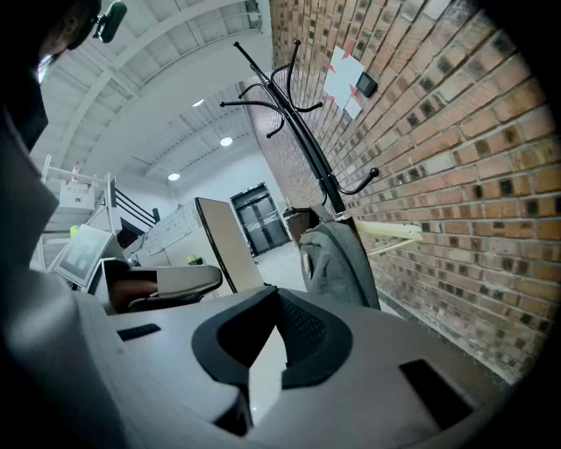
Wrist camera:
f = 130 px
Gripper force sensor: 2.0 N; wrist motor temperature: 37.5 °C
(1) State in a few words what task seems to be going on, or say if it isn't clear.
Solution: Unclear; nothing visibly being grasped
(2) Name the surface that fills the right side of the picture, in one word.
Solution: Wall
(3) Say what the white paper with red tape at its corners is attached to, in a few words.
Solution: The brick wall
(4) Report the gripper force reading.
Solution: 2.0 N
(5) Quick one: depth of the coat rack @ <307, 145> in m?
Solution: about 0.34 metres
